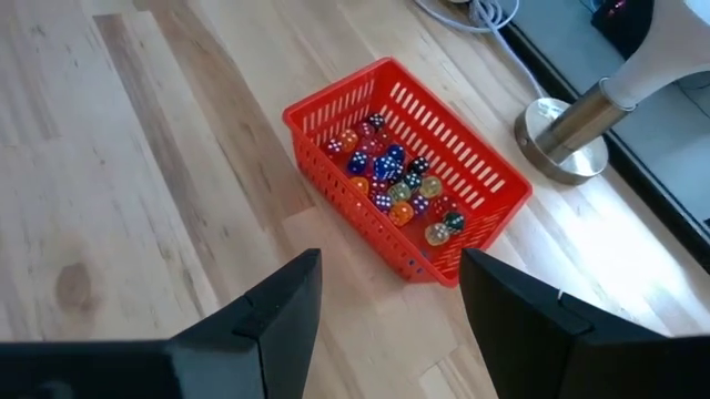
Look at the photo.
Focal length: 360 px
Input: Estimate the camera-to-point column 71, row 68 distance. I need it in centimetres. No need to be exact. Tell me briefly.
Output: It's 27 cm away.
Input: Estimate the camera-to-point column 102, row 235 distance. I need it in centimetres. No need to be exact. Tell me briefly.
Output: It's 22 cm away.
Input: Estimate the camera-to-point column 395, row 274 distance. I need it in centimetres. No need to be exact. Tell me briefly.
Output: It's 26 cm away.
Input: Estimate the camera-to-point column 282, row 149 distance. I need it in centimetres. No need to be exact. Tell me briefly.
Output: It's 29 cm away.
